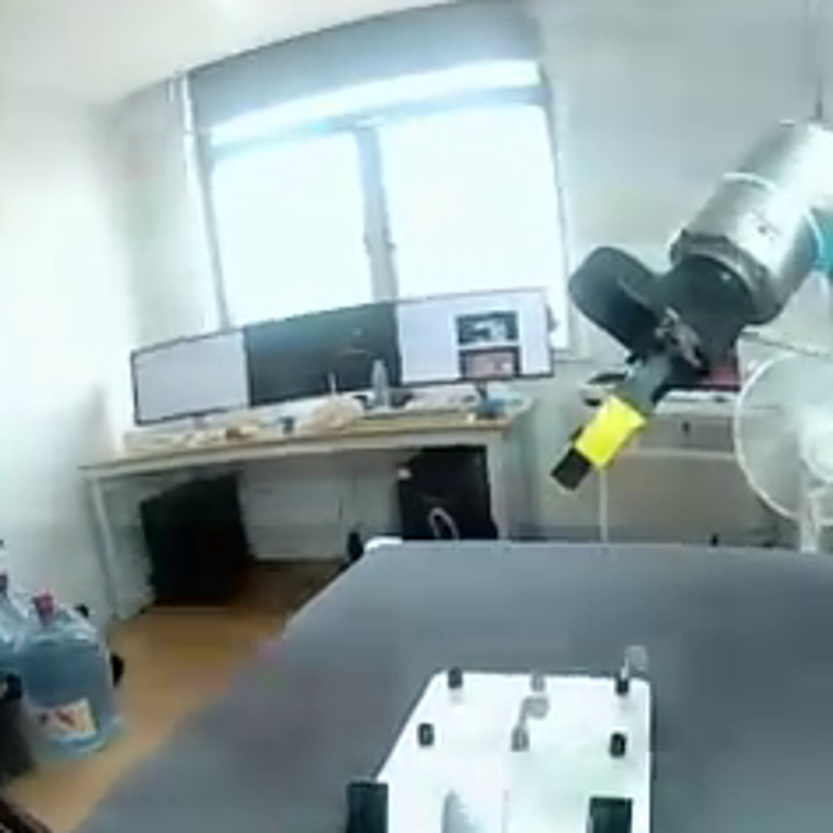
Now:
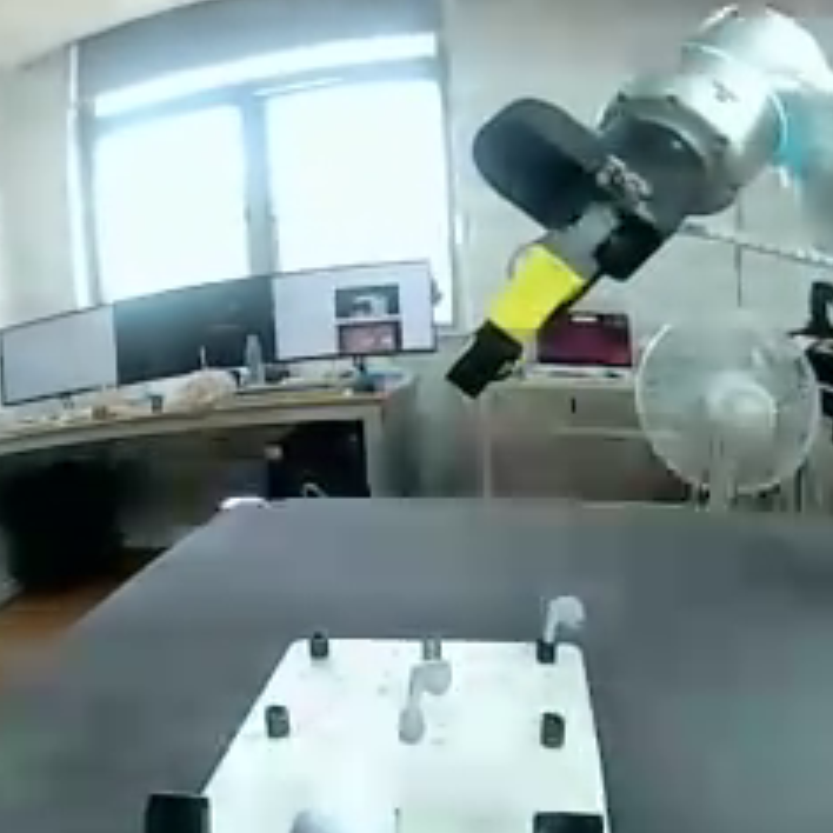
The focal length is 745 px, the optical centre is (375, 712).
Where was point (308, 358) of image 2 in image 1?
[432, 382]
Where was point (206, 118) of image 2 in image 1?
[320, 145]
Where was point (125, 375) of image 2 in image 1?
[256, 397]
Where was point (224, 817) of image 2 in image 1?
[394, 796]
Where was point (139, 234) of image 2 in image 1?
[260, 260]
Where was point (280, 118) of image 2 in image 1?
[392, 145]
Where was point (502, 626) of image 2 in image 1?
[597, 663]
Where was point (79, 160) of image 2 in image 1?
[199, 186]
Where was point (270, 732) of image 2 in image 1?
[420, 742]
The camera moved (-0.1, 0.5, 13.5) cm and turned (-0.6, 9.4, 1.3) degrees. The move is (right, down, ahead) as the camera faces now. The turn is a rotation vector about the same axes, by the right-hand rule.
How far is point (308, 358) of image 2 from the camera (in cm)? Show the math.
In image 1: (432, 382)
Lens distortion: too large to triangulate
Estimated depth ≈ 240.1 cm
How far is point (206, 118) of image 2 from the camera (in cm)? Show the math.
In image 1: (320, 145)
Lens distortion: too large to triangulate
Estimated depth ≈ 234.7 cm
